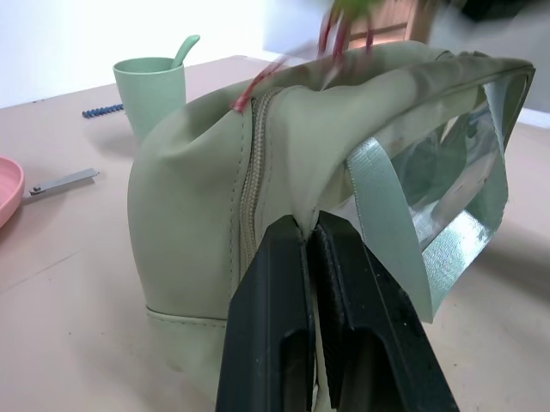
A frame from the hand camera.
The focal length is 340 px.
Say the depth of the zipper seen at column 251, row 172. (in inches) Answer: Approximately 4.5 in.
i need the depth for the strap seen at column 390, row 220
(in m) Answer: Approximately 0.114 m.
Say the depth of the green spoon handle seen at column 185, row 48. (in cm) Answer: Approximately 35.1 cm.
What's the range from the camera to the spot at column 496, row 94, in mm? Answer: Approximately 189 mm.
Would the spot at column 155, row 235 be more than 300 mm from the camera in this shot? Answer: No.
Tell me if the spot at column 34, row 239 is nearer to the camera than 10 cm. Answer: No.
